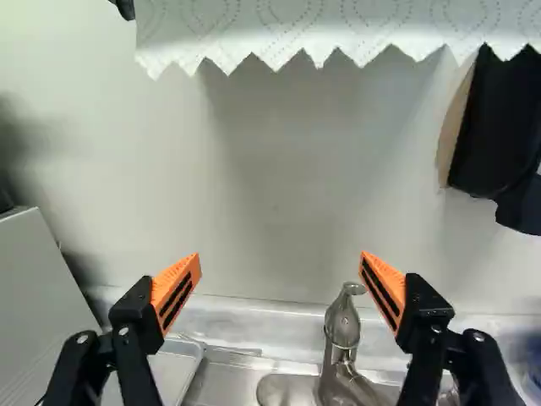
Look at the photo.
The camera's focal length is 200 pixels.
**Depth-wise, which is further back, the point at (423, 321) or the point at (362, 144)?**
point at (362, 144)

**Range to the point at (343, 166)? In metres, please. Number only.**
0.30

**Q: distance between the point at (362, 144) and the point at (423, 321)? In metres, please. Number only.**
0.23

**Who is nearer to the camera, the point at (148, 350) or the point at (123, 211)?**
point at (148, 350)

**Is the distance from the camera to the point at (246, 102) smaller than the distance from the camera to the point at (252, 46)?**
No.

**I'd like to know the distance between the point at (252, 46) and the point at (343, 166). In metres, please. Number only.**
0.22

